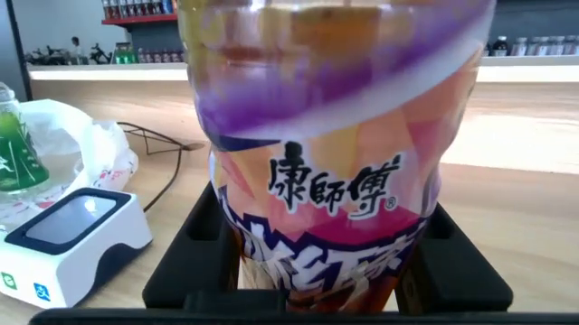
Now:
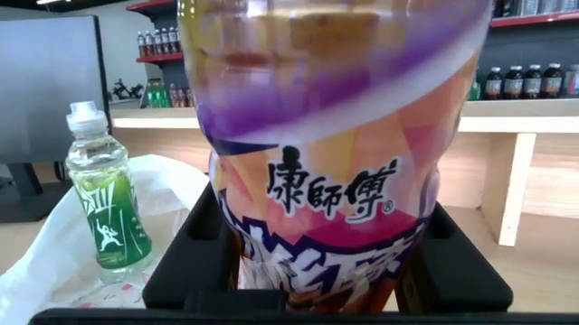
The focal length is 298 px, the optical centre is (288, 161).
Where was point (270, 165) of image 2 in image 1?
moved
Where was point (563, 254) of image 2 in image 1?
hidden
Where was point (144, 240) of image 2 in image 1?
[39, 170]
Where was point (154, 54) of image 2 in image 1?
[120, 16]
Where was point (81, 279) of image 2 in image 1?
out of view
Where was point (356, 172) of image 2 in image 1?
moved
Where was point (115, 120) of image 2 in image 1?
[34, 73]
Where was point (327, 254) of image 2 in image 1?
moved
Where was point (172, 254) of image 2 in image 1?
on the gripper
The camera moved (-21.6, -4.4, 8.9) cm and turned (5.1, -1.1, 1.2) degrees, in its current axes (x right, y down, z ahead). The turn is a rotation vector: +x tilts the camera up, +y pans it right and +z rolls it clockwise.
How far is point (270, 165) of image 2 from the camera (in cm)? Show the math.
Same point in image 1: it moved, so can't triangulate
Estimated depth ~ 6.2 cm
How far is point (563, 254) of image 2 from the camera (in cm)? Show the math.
Same point in image 1: hidden, so can't triangulate
Estimated depth ~ 36.4 cm
